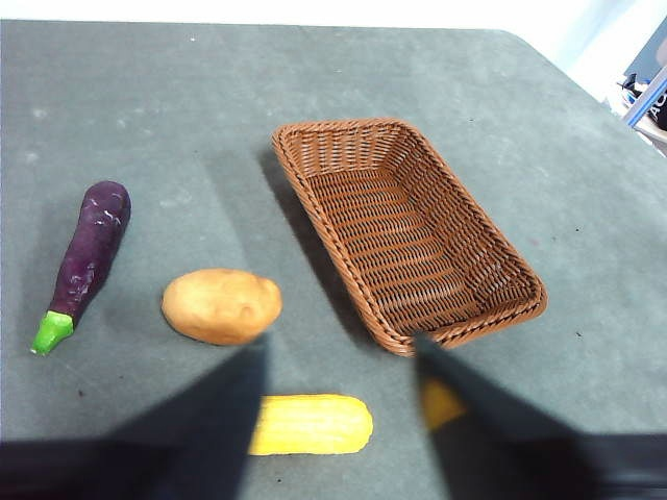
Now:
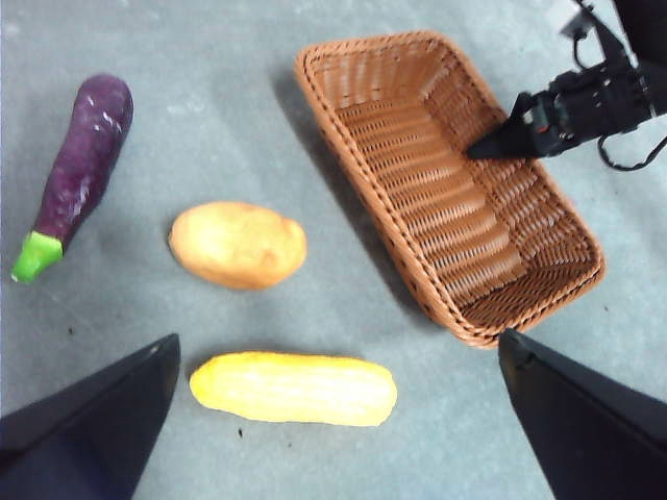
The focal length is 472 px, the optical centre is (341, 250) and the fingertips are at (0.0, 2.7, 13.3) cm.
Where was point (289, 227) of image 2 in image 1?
[263, 284]
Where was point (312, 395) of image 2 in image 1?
[292, 427]
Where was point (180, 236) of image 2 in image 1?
[170, 301]
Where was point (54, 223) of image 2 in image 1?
[66, 302]
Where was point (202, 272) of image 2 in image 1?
[191, 331]
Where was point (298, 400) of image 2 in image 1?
[280, 432]
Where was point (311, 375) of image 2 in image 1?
[290, 409]
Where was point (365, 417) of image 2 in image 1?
[344, 444]
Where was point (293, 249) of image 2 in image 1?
[268, 302]
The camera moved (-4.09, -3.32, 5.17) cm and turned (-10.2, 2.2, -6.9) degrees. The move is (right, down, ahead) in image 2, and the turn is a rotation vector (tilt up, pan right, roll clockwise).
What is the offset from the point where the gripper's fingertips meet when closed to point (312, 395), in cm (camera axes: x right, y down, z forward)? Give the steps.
Same point in image 1: (292, 427)
Lens distortion: small
Without the rotation = (292, 427) rotated by (10.2, -2.2, 6.9) degrees = (261, 329)
Parallax in y = 329 − 395 = -66 px
Pixels from centre = 329 − 250 = 79 px
Depth = (focal length × move down − pixels from centre × move ahead) ÷ parallax = (472 × (-3.32) − 79 × 5.17) ÷ (-66) = (-1567.04 − 408.43) ÷ (-66) = -1975.47 ÷ (-66) = 29.9 cm
Right of the camera = (x − centre x) × depth ÷ focal length = (312 − 341) × 29.9 ÷ 472 = -1.8 cm
Down from the camera = (y − centre y) × depth ÷ focal length = (395 − 250) × 29.9 ÷ 472 = 9.2 cm
From the fingertips = (right, down, depth) − fingertips = (-1.8, 9.2, 29.9) − (0.0, 2.7, 13.3) = (-1.8, 6.5, 16.6) cm
Between the fingers? no
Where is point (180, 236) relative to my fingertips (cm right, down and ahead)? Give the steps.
Same point in image 1: (170, 301)
Lens distortion: small
Without the rotation = (170, 301) rotated by (10.2, -2.2, 6.9) degrees = (149, 195)
Parallax in y = 195 − 236 = -41 px
Pixels from centre = 195 − 250 = -55 px
Depth = (focal length × move down − pixels from centre × move ahead) ÷ parallax = (472 × (-3.32) − (-55) × 5.17) ÷ (-41) = (-1567.04 − (-284.35)) ÷ (-41) = -1282.69 ÷ (-41) = 31.3 cm
Right of the camera = (x − centre x) × depth ÷ focal length = (180 − 341) × 31.3 ÷ 472 = -10.7 cm
Down from the camera = (y − centre y) × depth ÷ focal length = (236 − 250) × 31.3 ÷ 472 = -0.9 cm
From the fingertips = (right, down, depth) − fingertips = (-10.7, -0.9, 31.3) − (0.0, 2.7, 13.3) = (-10.7, -3.6, 18.0) cm
Between the fingers? no
